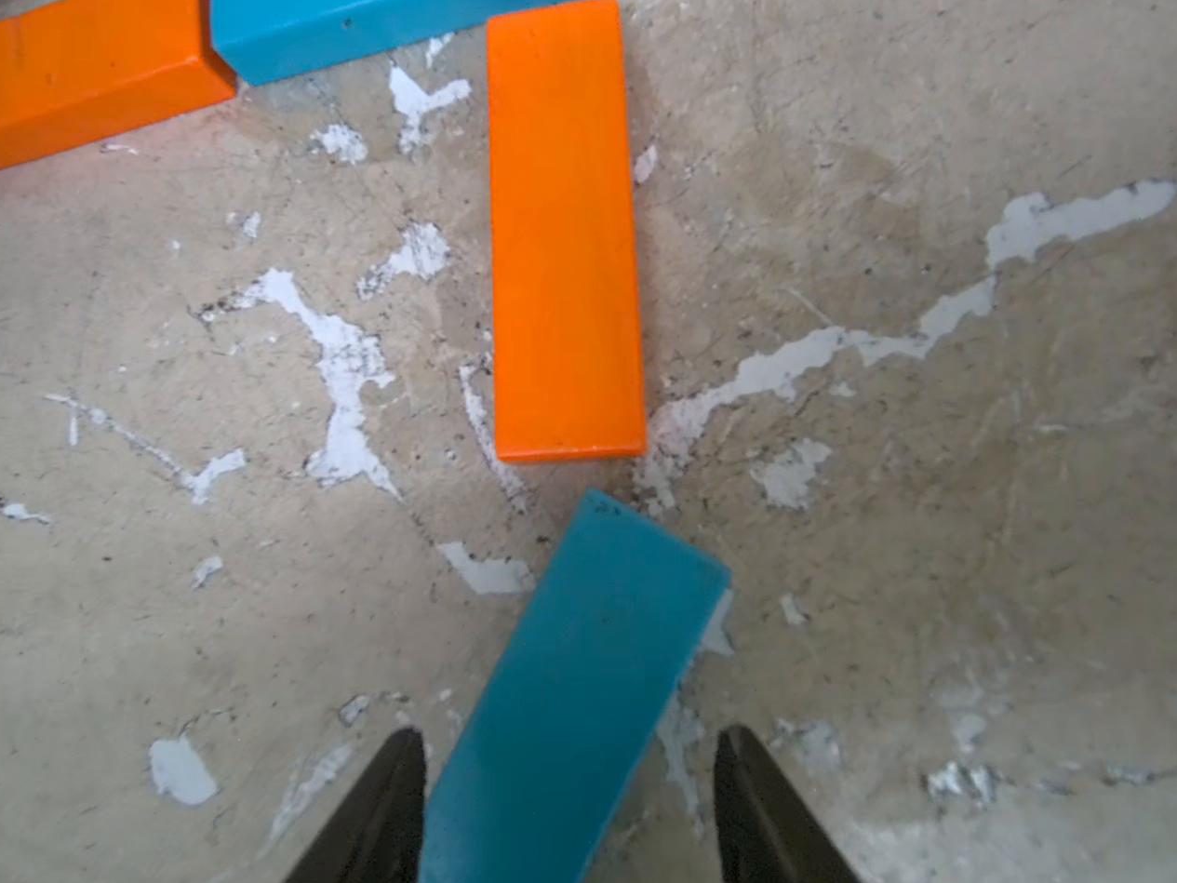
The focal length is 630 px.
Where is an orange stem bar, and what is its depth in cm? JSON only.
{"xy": [563, 229], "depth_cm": 12.5}
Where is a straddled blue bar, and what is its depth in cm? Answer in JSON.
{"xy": [568, 722], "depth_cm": 11.0}
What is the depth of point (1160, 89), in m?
0.124
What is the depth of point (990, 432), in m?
0.119
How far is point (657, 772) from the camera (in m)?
0.120
